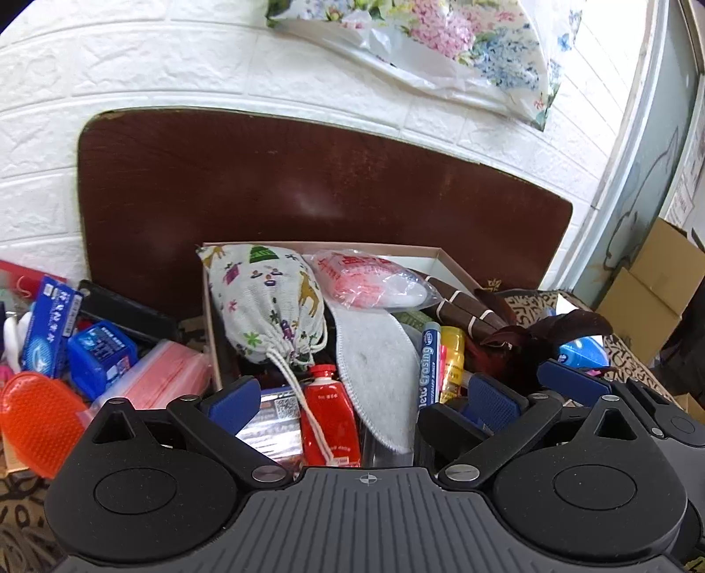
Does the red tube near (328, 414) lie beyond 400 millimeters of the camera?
no
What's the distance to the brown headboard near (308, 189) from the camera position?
about 357 millimeters
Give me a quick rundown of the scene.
An open box packed with assorted small household items sits in front of a dark brown wooden board, against a white brick-patterned wall. More loose items lie to either side on a patterned surface, with cardboard at the far right. Black gripper parts with blue pads fill the bottom of the view.
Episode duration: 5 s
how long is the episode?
The episode is 5 s long.
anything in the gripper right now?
No, it looks empty
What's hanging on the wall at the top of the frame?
Floral-print sheet or cloth
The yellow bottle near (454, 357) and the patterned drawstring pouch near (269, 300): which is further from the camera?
the yellow bottle
